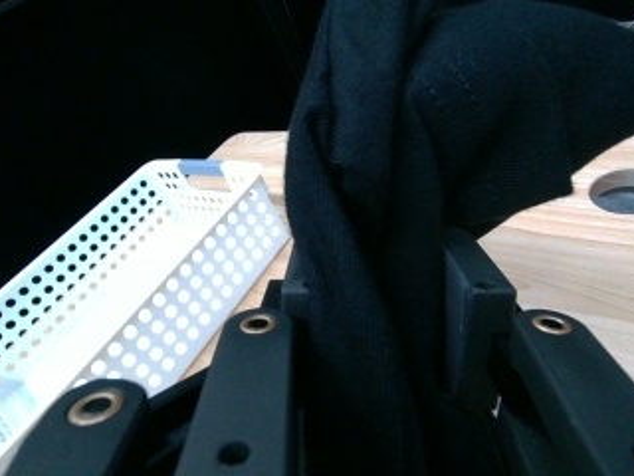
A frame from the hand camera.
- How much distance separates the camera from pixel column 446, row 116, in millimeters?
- 80 millimeters
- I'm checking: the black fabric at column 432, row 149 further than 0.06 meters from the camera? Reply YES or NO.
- YES
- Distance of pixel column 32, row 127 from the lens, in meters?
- 1.022 meters
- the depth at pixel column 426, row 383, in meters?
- 0.081 meters
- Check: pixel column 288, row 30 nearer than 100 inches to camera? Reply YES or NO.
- YES
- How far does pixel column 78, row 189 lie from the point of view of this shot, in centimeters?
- 111.5 centimeters
